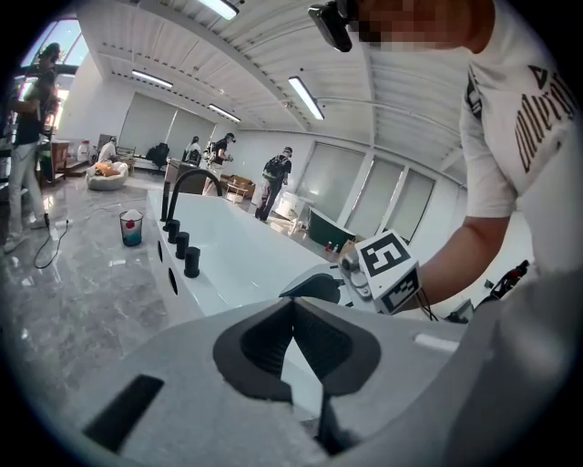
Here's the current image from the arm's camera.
Query: What is the distance between point (188, 191) and the black tap near (172, 202), measured point to point?
Result: 1.76 m
Query: What is the distance between point (192, 243) and point (268, 112), measured point to point?
Result: 4.31 m
Query: What is the distance between point (392, 286) and point (369, 247), measured point to point?
Result: 0.06 m
Query: What is the distance between point (247, 181) and point (376, 137), measured point to point?
Result: 4.18 m
Query: Depth ordering question: point (192, 243) in front of the black tap near (172, 202) relative to the camera?
Result: no
Query: Which of point (188, 191) and point (392, 286) is at the front, depth-wise?
Result: point (392, 286)
Query: Along the viewing direction, how far away is point (369, 247)?
Result: 0.17 m
